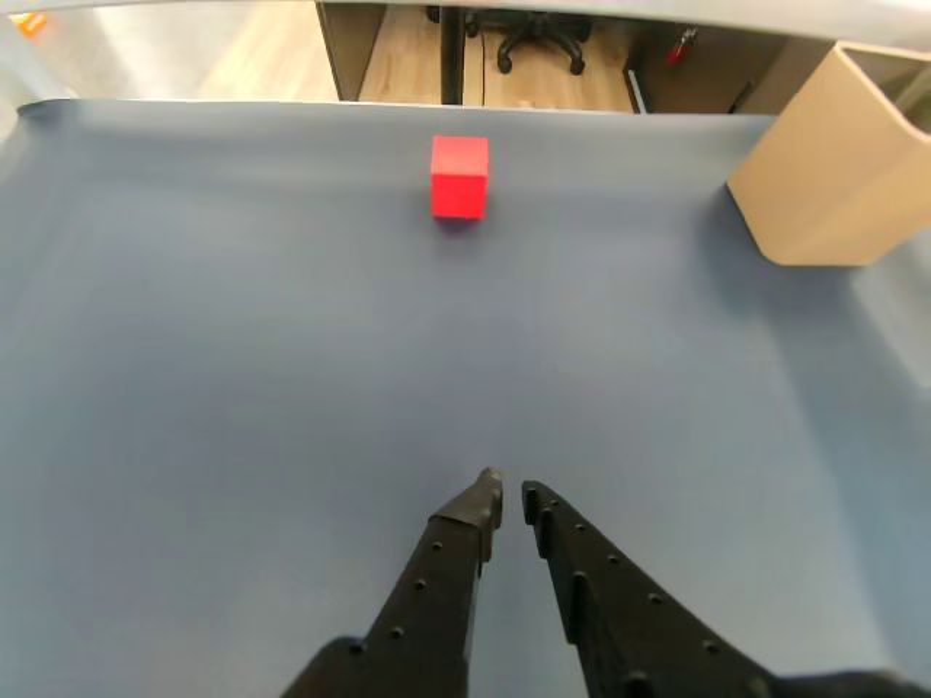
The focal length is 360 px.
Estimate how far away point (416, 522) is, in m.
0.171
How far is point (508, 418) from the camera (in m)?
0.192
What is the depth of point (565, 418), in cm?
19.3
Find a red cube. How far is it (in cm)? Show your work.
Position in the image: (460, 156)
Opposite edges: (430, 176), (486, 178)
Size in pixels = sqrt((486 - 430)^2 + (178 - 176)^2) = 56 px
True size ≈ 3.3 cm
Depth = focal length * true size / size in pixels = 360 * 3.3 / 56 = 21.2 cm
